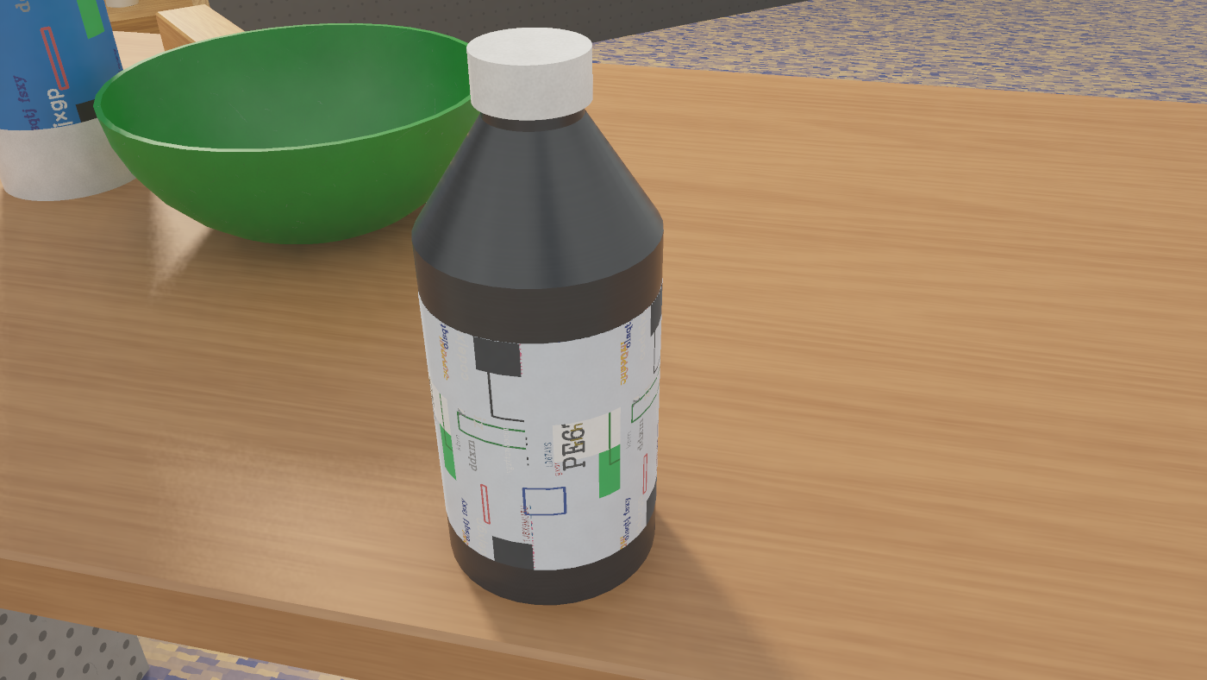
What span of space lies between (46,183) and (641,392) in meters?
0.412

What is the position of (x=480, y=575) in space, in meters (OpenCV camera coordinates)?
(-0.037, 0.071, 0.299)

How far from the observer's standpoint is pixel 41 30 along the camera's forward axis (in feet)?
1.607

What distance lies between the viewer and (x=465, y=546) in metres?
0.297

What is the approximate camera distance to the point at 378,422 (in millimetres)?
370

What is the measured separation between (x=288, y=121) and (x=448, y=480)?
34.6cm

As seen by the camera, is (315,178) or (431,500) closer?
(431,500)

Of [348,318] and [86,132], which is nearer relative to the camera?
[348,318]

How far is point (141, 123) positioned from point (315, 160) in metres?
0.144

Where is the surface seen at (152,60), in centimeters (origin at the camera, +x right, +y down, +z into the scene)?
(-23.3, -14.4, 51.0)

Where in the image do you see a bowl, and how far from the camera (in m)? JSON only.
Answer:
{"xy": [294, 110], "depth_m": 0.565}

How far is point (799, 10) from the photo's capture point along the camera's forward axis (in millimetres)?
3988

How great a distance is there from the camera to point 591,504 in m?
0.277

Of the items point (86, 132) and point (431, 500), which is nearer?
point (431, 500)

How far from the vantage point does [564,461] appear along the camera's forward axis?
26.5 cm

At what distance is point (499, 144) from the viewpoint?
0.776ft

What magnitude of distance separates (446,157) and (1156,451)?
1.037 ft

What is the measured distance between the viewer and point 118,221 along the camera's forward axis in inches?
20.14
